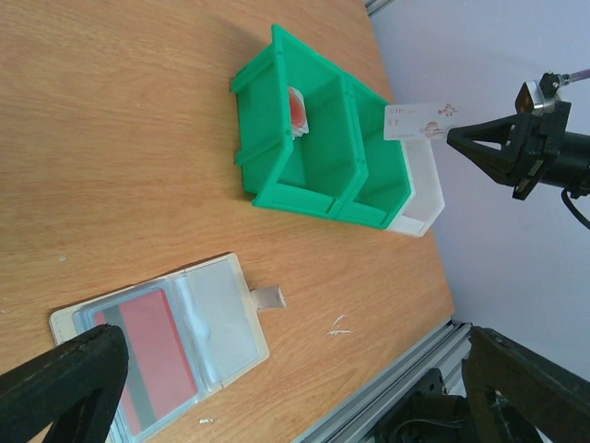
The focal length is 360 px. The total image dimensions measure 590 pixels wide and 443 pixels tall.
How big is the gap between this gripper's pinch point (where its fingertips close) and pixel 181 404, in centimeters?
21.3

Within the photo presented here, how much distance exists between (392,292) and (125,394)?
15.75 inches

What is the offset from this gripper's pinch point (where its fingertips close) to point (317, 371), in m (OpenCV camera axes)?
(0.027, 0.130, 0.290)

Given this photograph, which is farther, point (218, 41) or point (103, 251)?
point (218, 41)

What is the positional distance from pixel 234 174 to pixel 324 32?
378mm

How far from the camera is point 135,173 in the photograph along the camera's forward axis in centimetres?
29.6

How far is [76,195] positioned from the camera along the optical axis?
0.259 metres

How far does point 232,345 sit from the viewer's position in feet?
1.024

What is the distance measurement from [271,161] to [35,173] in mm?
185

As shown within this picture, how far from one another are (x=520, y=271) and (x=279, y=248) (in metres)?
0.513

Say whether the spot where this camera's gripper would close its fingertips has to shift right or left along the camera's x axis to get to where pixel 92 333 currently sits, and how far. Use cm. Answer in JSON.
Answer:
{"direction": "left", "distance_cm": 4.8}

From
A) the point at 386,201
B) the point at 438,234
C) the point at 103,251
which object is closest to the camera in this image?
the point at 103,251

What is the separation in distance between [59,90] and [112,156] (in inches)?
2.32

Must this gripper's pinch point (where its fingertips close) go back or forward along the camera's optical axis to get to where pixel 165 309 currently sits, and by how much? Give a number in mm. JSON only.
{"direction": "forward", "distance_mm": 178}

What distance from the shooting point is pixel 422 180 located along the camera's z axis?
0.588m

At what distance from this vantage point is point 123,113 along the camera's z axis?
303 mm

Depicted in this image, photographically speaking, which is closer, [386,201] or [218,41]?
[218,41]

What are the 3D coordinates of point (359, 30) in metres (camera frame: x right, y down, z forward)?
(0.135, -0.378, 0.722)

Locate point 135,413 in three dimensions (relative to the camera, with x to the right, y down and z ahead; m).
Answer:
(-0.106, 0.130, 0.240)

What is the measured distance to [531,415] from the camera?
6.7 cm

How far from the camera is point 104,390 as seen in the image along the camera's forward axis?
3.33 inches

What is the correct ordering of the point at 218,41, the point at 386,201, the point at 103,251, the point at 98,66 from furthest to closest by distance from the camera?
the point at 386,201
the point at 218,41
the point at 98,66
the point at 103,251

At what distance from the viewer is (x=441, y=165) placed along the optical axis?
73.3 centimetres

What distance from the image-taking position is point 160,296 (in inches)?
10.79

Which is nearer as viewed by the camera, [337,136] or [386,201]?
[337,136]

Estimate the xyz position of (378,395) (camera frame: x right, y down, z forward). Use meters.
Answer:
(0.108, 0.221, 0.449)

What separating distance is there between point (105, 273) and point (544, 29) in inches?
29.97
